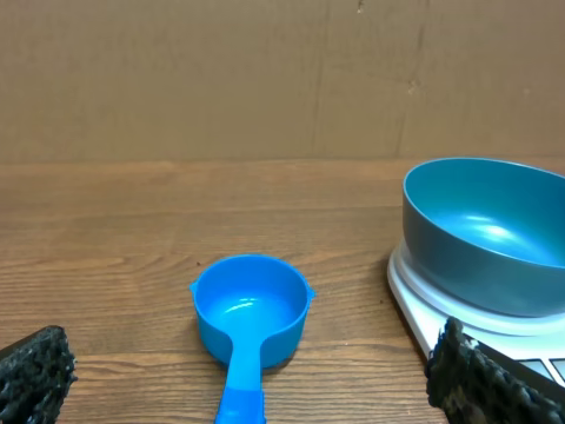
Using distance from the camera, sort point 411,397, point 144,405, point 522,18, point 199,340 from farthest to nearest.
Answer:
1. point 522,18
2. point 199,340
3. point 411,397
4. point 144,405

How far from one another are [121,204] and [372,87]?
405mm

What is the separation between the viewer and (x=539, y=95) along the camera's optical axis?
0.64 metres

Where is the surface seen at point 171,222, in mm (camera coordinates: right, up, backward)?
(-132, -12, -446)

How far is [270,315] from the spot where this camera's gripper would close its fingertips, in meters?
0.22

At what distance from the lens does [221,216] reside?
463 mm

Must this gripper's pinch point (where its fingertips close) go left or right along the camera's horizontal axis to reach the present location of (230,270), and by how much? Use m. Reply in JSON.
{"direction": "left", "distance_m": 0.037}

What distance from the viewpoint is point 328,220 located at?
0.47m

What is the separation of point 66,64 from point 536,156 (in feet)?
2.55

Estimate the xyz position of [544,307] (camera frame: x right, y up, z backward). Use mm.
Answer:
(178, -65, -269)

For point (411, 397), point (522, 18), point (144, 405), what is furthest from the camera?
point (522, 18)

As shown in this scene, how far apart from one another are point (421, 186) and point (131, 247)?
0.30 m

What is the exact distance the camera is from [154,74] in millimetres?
539

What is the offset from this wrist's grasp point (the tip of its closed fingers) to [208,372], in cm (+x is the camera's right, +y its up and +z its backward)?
(-4.7, -8.3, -18.0)

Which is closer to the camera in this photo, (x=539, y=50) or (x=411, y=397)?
(x=411, y=397)

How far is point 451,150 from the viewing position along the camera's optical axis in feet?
2.19

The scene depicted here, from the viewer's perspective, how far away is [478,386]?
83 millimetres

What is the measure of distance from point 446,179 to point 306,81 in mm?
283

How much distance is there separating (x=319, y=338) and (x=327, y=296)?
2.06 inches

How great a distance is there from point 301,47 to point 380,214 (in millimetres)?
266

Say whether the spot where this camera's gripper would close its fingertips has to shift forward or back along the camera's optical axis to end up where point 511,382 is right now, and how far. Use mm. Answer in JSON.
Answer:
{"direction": "back", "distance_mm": 22}

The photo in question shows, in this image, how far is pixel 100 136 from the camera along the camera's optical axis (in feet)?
1.87

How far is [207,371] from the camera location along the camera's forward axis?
27.6 centimetres

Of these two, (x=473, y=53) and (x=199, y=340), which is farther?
(x=473, y=53)

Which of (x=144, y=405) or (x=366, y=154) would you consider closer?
(x=144, y=405)

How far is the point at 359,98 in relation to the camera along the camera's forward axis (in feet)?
1.97

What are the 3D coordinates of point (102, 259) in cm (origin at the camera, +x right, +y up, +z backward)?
(-18.3, -4.8, -37.7)
